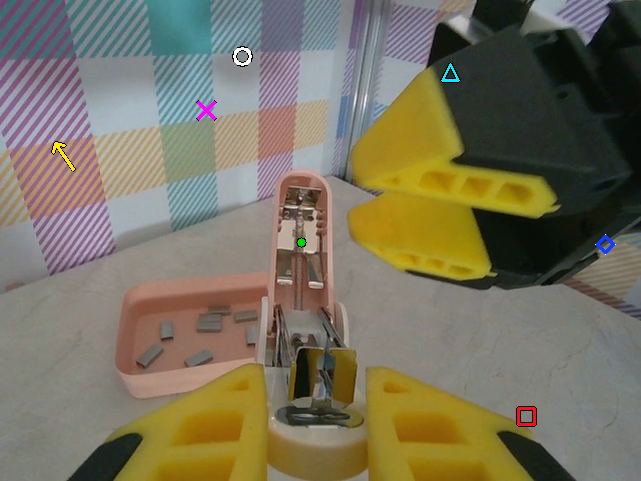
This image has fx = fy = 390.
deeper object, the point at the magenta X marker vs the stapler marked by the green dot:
point at the magenta X marker
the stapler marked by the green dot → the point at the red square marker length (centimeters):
39.2
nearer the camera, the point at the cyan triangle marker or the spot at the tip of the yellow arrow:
point at the cyan triangle marker
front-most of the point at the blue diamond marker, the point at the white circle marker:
point at the blue diamond marker
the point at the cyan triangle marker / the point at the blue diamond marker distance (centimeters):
8.4
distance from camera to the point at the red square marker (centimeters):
40.3
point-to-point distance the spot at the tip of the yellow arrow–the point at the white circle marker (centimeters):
28.6
